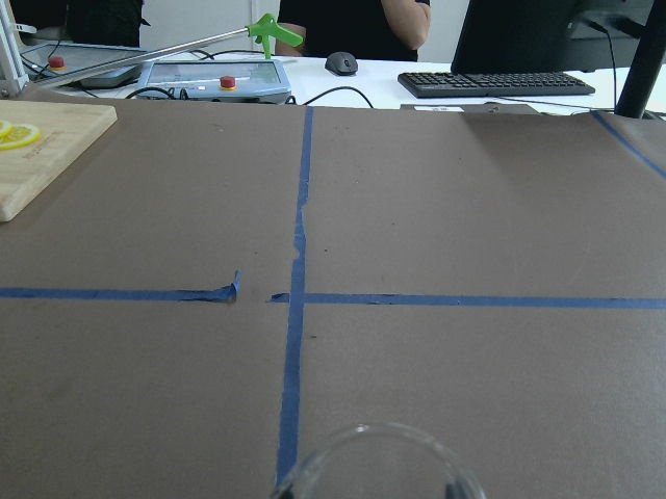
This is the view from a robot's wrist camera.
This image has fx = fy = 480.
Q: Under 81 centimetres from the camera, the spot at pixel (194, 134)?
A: Yes.
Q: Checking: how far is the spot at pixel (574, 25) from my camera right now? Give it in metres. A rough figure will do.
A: Roughly 0.71 metres from the viewpoint.
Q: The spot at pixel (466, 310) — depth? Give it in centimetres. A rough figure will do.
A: I'd say 33 centimetres.
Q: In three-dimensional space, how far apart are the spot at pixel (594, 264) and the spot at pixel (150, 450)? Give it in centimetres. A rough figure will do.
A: roughly 35 centimetres
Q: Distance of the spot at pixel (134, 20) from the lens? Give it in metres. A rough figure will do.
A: Maybe 1.43 metres.
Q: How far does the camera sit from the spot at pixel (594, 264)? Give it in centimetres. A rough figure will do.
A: Around 39 centimetres.
